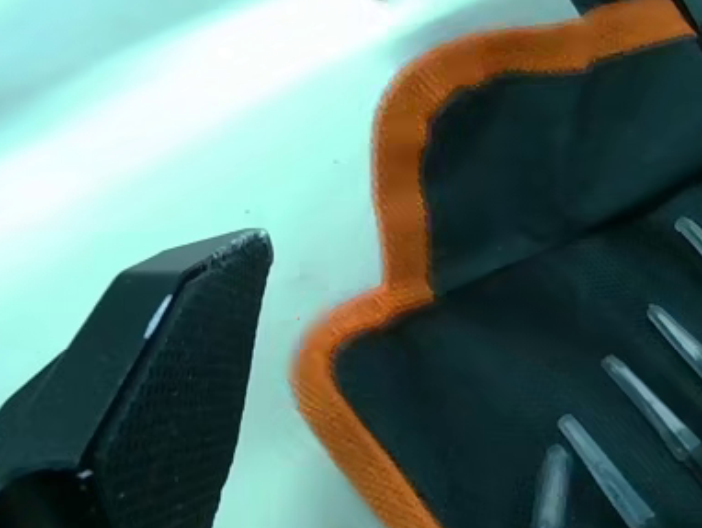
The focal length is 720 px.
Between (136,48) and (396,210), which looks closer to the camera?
(396,210)

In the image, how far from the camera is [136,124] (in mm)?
219

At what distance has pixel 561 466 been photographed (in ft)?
0.416

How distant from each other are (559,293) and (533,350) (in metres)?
0.014

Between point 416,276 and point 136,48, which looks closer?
point 416,276

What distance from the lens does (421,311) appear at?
0.488 ft

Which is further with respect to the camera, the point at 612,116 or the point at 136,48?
the point at 136,48

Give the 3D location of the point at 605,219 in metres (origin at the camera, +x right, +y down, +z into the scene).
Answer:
(0.054, -0.009, 0.147)

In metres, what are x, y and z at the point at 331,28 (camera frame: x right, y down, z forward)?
(-0.006, -0.073, 0.221)

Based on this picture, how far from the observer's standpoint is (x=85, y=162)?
21.4 cm

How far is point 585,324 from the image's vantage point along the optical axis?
0.461 feet

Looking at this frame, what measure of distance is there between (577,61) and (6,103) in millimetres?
186

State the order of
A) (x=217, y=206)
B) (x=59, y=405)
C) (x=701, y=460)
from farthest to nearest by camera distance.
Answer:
(x=217, y=206) > (x=701, y=460) > (x=59, y=405)

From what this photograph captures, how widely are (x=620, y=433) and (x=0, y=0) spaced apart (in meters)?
0.264

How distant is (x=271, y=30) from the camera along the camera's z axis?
0.749 feet

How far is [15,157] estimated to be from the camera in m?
0.222

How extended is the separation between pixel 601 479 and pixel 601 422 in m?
0.010

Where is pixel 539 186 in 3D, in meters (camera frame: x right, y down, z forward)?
(0.038, -0.016, 0.142)

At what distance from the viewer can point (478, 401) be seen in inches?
5.36

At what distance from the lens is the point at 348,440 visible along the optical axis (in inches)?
5.39

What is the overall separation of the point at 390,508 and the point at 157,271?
0.069 meters

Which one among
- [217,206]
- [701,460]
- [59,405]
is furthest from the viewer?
[217,206]
